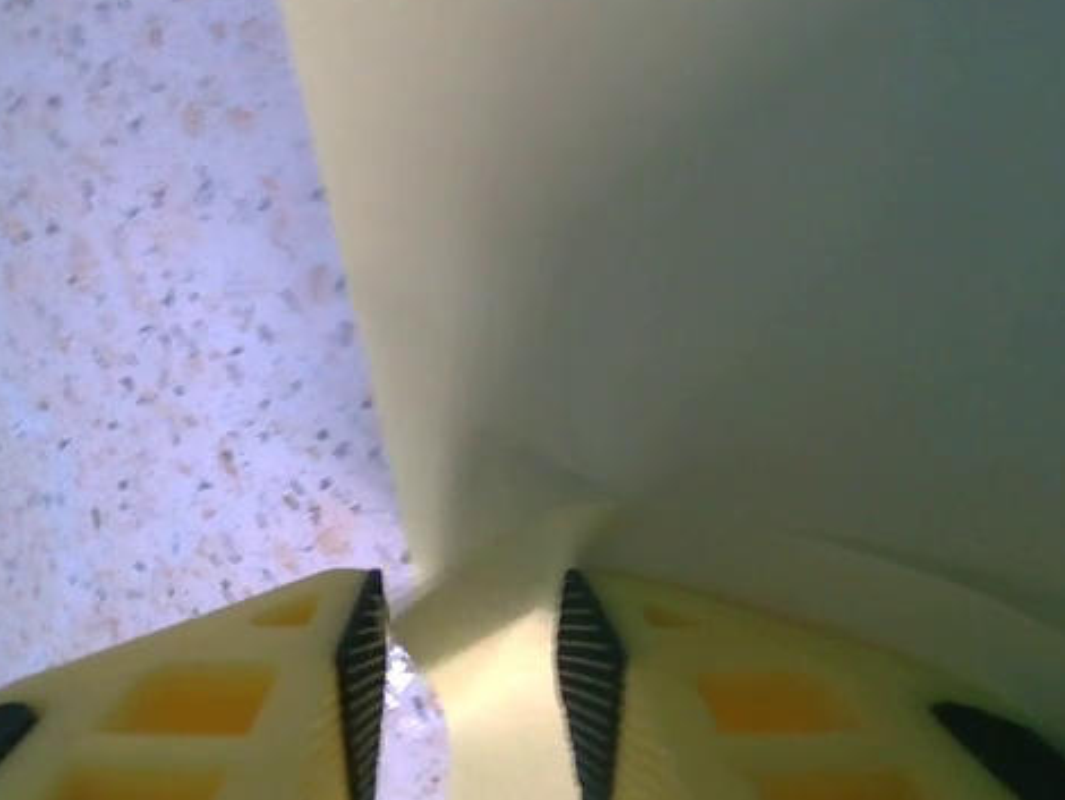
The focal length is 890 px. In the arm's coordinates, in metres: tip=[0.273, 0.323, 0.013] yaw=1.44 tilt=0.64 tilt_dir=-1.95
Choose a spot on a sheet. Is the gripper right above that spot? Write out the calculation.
Sheet: at (712, 139)
Going straight down, the gripper lands at: (508, 585)
Offset right in the image ≈ 0.020 m
Offset up in the image ≈ 0.051 m
Image right, in the arm's axes = (cos(yaw), sin(yaw)) = (cos(1.44), sin(1.44)) = (0.130, 0.991)
Image up, in the arm's axes = (-sin(yaw), cos(yaw)) = (-0.991, 0.130)
Move = offset right × image right + offset up × image up = 0.020 × (0.130, 0.991) + 0.051 × (-0.991, 0.130) = (-0.048, 0.026) m
New position = tip + move = (0.273, 0.323) + (-0.048, 0.026) = (0.225, 0.349) m
Distance to move = √((-0.048)² + 0.026²) = 0.055 m
Lined up (within 0.02 m)? 0.055 ≥ 0.02, so no
